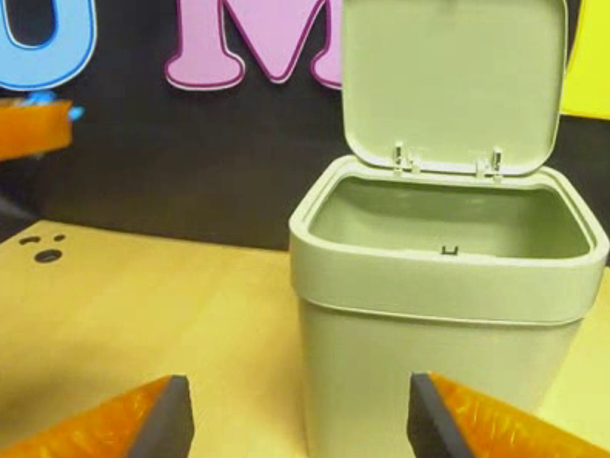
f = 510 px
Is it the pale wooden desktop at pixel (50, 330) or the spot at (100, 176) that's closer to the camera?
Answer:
pale wooden desktop at pixel (50, 330)
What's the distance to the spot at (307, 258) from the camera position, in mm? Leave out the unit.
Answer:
292
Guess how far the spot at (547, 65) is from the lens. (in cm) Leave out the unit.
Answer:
35.5
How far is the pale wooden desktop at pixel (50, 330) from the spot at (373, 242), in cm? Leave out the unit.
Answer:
46.4
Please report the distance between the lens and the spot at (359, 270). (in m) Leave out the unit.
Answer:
0.279
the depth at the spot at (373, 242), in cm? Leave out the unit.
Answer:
50.9
